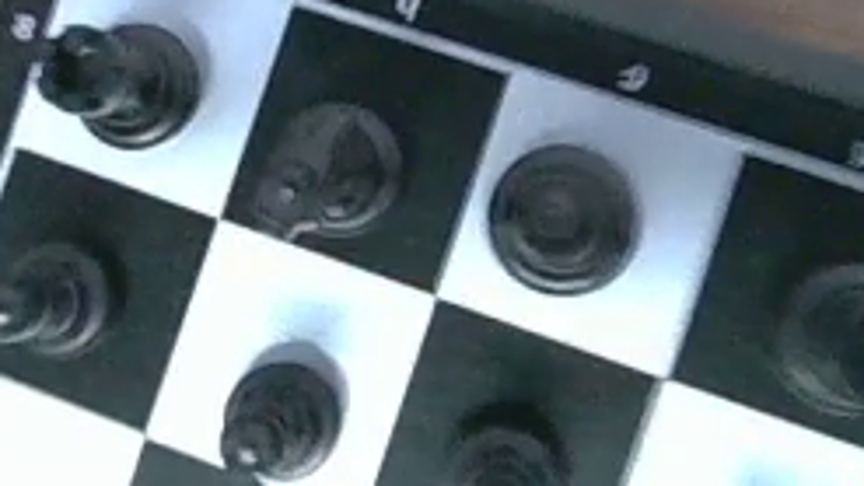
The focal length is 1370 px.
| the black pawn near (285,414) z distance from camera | 7.0 inches |
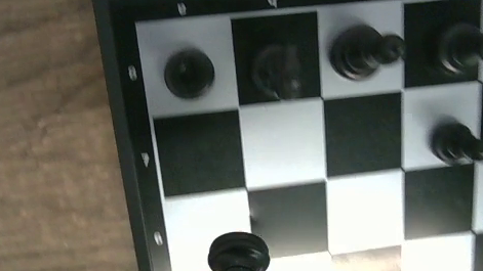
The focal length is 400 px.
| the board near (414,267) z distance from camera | 6.7 inches |
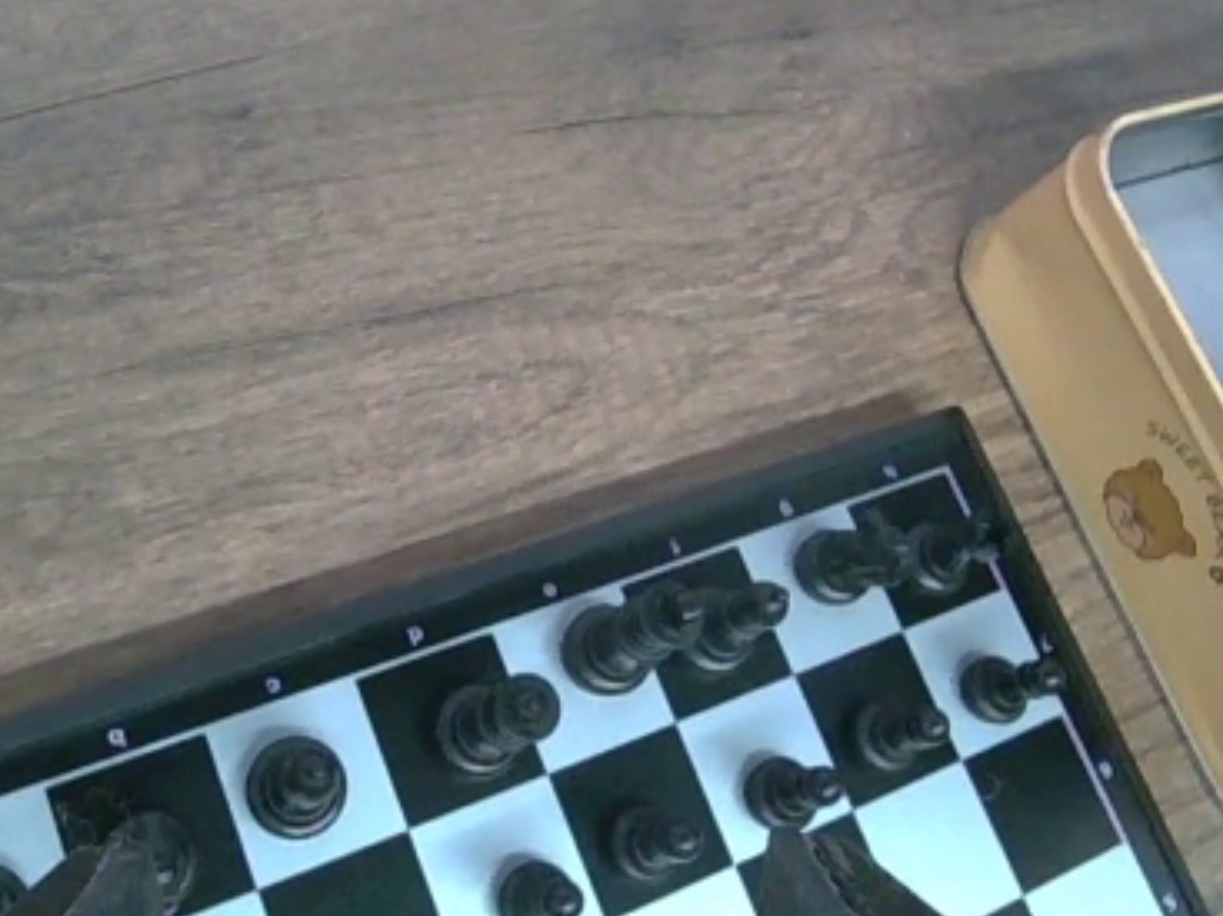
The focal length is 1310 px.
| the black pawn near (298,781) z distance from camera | 9.8 inches |
